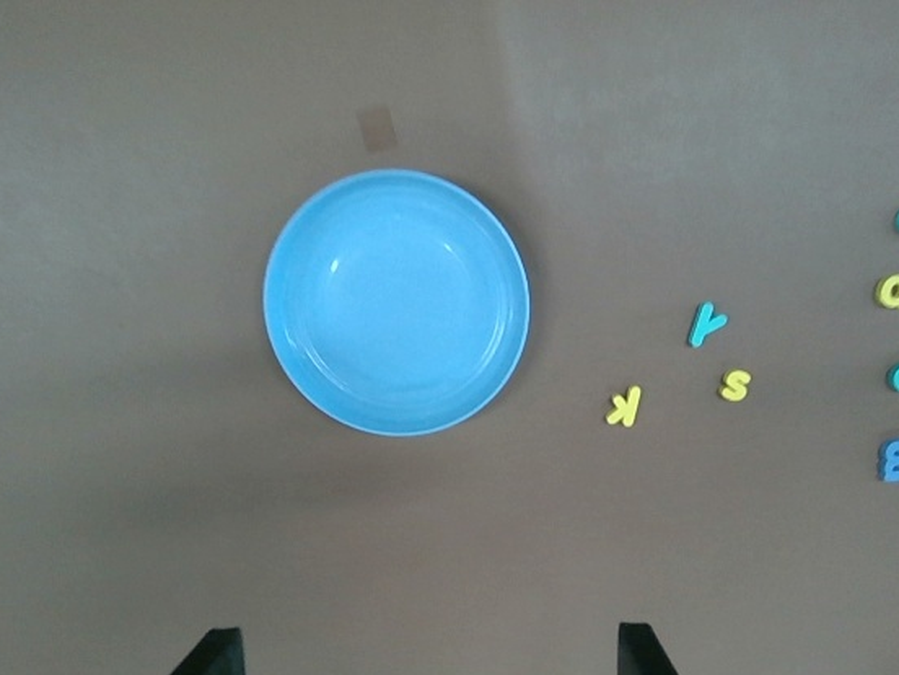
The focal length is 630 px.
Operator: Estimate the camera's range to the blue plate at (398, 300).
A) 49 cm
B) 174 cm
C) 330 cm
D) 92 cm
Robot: A
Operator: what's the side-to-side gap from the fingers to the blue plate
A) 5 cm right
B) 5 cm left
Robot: B
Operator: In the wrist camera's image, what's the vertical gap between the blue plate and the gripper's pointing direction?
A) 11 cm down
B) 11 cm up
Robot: B
